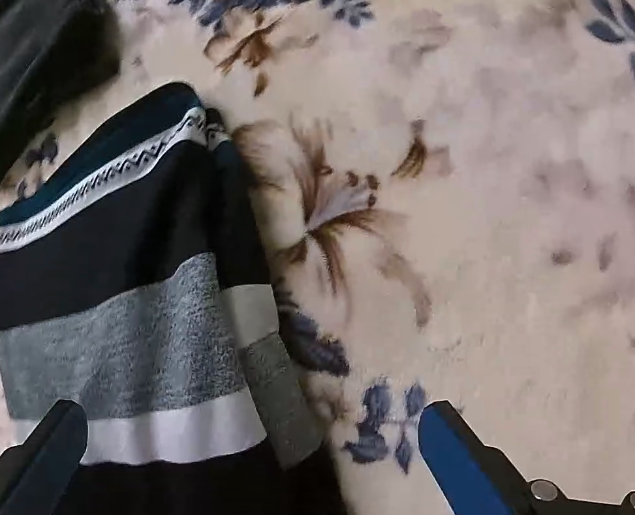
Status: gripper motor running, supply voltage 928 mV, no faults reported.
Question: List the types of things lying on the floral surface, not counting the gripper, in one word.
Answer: Clothes

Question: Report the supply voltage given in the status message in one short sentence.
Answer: The supply voltage is 928 mV.

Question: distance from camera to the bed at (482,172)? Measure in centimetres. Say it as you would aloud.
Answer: twenty-one centimetres

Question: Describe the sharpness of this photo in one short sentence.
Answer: The photo is somewhat soft, with fine details slightly blurred.

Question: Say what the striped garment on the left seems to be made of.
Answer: Soft knitted fabric

